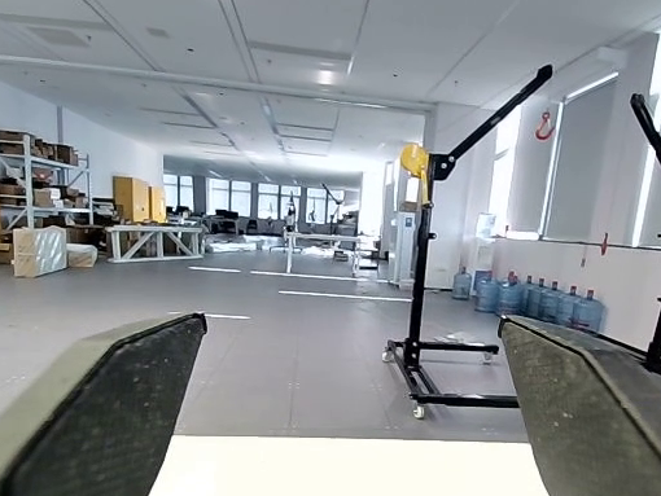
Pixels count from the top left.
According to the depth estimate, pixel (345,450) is 38.5 cm from the camera.
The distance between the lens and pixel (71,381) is 5.9 cm.
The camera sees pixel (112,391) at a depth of 6.4 cm.
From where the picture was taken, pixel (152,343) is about 7.6 cm away.
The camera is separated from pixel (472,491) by 32.4 cm.
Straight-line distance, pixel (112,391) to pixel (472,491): 36.4 cm.
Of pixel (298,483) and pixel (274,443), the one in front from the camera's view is pixel (298,483).
